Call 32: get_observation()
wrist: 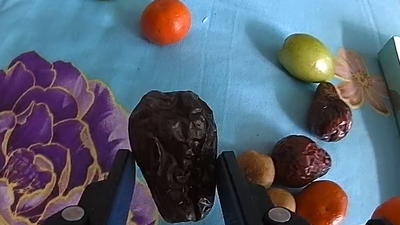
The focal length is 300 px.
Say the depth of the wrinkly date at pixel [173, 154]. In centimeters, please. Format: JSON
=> {"value_cm": 10.6}
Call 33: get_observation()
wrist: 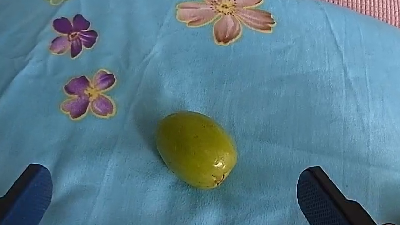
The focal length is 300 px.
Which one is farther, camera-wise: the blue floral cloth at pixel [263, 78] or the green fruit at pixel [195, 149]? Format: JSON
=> {"value": "blue floral cloth"}
